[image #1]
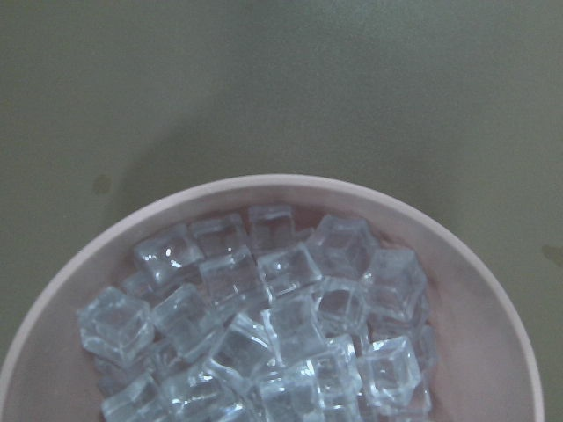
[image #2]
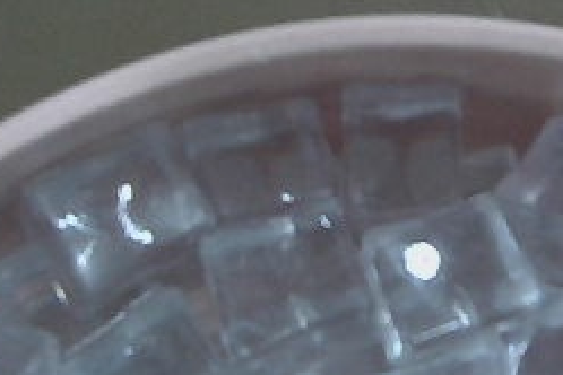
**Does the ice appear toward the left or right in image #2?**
right

